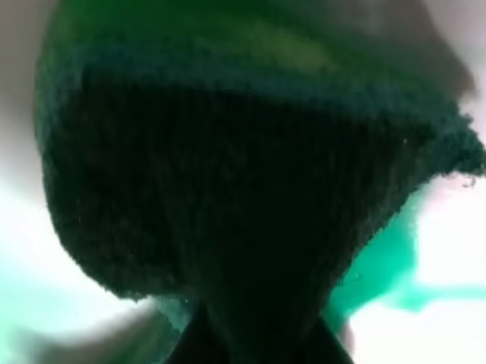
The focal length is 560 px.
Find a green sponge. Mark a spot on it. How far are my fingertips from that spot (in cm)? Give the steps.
Where the fingertips would meet: at (252, 322), depth ~ 9.5 cm
Green sponge: at (244, 134), depth ~ 7.7 cm
Forward = object depth - fingertip depth = 7.7 - 9.5 = -1.8 cm
Right of the fingertips ~ -0.1 cm
Down from the fingertips ~ -3.2 cm
Total distance = sqrt(forward**2 + right**2 + down**2) = sqrt((-1.8)**2 + (-0.1)**2 + (-3.2)**2) = 3.7 cm
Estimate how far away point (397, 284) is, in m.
0.110
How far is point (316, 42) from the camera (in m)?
0.081
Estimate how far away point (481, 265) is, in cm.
11.1
